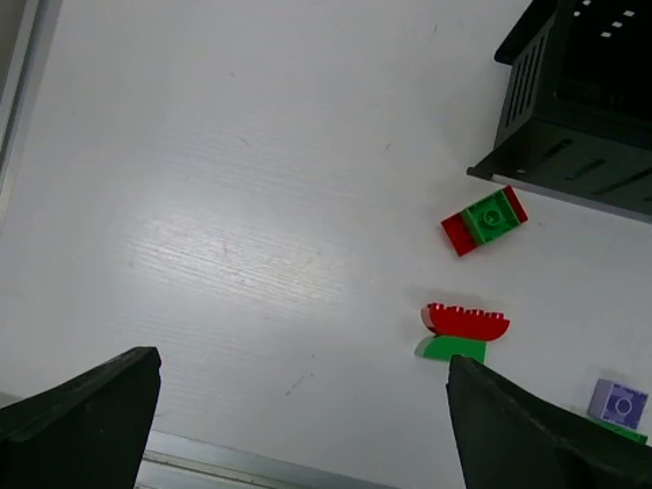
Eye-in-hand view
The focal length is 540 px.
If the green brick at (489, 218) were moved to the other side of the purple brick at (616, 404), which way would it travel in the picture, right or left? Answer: Right
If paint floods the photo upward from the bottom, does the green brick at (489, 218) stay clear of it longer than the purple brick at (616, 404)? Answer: Yes
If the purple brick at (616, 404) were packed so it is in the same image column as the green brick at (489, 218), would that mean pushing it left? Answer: Yes
